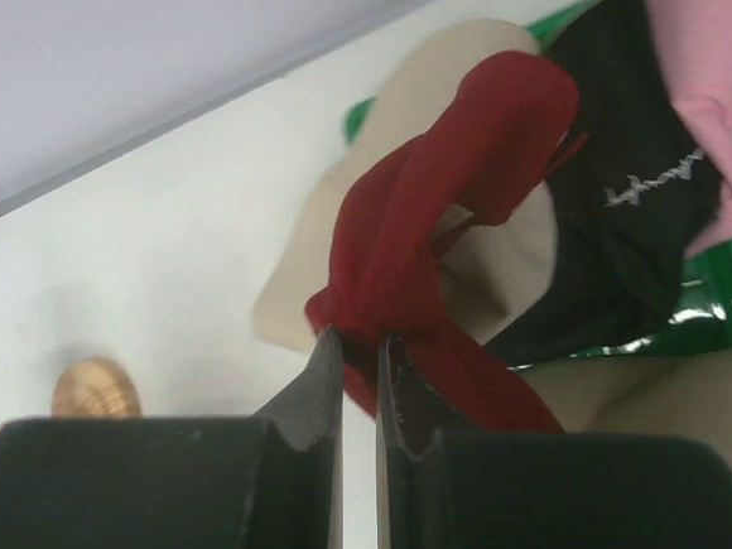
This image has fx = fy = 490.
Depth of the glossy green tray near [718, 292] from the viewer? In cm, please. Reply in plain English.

The estimated depth of the glossy green tray near [718, 292] from the camera is 34.2cm.

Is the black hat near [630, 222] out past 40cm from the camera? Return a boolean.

False

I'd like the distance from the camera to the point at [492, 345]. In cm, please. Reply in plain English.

Along the camera's viewing axis, the point at [492, 345] is 36.6cm out.

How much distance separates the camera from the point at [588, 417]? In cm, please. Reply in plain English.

The distance from the camera to the point at [588, 417] is 35.4cm.

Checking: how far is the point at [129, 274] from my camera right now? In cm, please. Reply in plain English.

Looking through the camera, the point at [129, 274] is about 62.4cm away.

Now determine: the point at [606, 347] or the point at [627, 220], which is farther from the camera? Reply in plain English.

Of the point at [606, 347] and the point at [627, 220], the one sitting further away is the point at [606, 347].

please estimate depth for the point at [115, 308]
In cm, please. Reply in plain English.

The camera sees the point at [115, 308] at a depth of 63.6cm.

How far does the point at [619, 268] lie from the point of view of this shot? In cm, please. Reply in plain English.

The point at [619, 268] is at a depth of 31.5cm.

